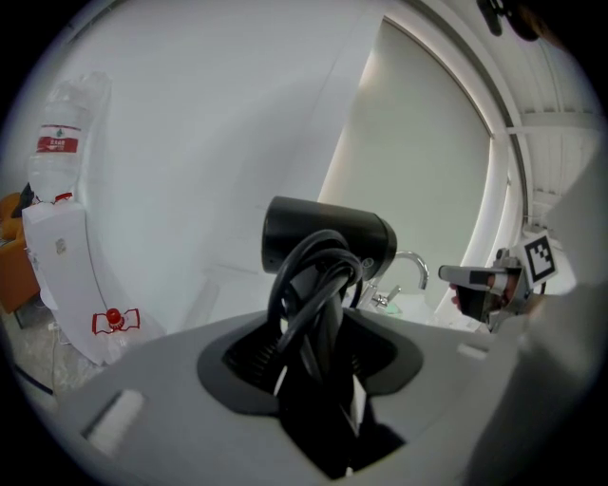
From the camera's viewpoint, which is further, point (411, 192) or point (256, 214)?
point (411, 192)

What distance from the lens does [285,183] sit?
1.181 ft

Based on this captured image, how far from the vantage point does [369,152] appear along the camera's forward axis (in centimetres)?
48.8

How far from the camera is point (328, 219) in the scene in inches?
4.41

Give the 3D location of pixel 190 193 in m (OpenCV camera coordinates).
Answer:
(-0.309, -0.132, 0.316)

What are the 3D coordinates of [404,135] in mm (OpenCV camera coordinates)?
(451, -488, 484)

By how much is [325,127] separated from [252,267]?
0.452 meters

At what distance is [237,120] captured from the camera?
0.287 meters

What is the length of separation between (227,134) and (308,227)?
1.267 ft

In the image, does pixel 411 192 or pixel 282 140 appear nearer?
pixel 282 140

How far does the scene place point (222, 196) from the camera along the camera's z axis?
338 millimetres

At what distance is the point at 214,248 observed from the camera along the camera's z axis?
369mm

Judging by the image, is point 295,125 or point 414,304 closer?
point 295,125

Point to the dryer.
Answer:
(327,236)

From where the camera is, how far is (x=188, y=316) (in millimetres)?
261

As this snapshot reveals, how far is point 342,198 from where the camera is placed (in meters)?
0.525

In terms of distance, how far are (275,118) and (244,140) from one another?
101mm

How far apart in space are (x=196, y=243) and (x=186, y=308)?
181 millimetres
